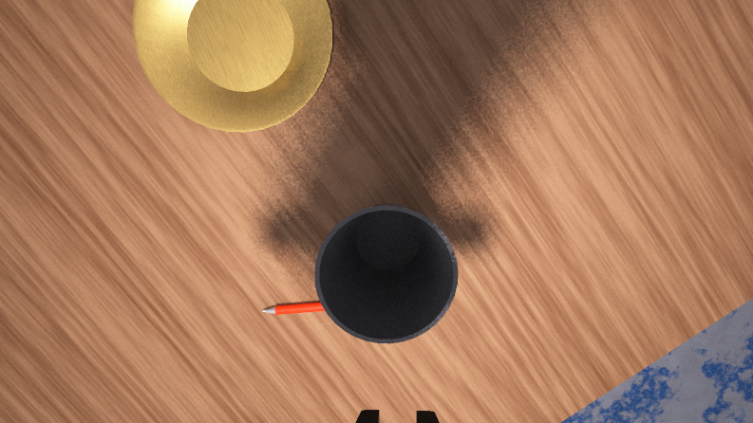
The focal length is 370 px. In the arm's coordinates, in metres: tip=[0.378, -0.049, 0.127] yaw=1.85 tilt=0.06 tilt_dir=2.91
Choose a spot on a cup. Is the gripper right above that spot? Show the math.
Cup: at (385, 274)
Going straight down, the gripper lands at: (394, 254)
Error right in the image ≈ -0.008 m
Error up in the image ≈ -0.016 m
Image right, in the arm's axes = (cos(yaw), sin(yaw)) = (cos(1.85), sin(1.85)) = (-0.276, 0.961)
Image up, in the arm's axes = (-sin(yaw), cos(yaw)) = (-0.961, -0.276)
Move = error right · image right + error up · image up = -0.008 · (-0.276, 0.961) + (-0.016) · (-0.961, -0.276) = (0.018, -0.003) m
New position = tip + move = (0.378, -0.049) + (0.018, -0.003) = (0.396, -0.052) m
Length of the move = √(0.018² + (-0.003)²) = 0.018 m
Lined up (within 0.02 m)? 0.018 < 0.02, so yes
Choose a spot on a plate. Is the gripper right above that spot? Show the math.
Plate: at (233, 42)
Going straight down, the gripper lands at: (394, 254)
Error right in the image ≈ -0.136 m
Error up in the image ≈ 0.180 m
Image right, in the arm's axes = (cos(yaw), sin(yaw)) = (cos(1.85), sin(1.85)) = (-0.276, 0.961)
Image up, in the arm's axes = (-sin(yaw), cos(yaw)) = (-0.961, -0.276)
Move = error right · image right + error up · image up = -0.136 · (-0.276, 0.961) + 0.180 · (-0.961, -0.276) = (-0.135, -0.180) m
New position = tip + move = (0.378, -0.049) + (-0.135, -0.180) = (0.243, -0.229) m
Length of the move = √((-0.135)² + (-0.180)²) = 0.225 m
Lined up (within 0.02 m)? 0.225 ≥ 0.02, so no
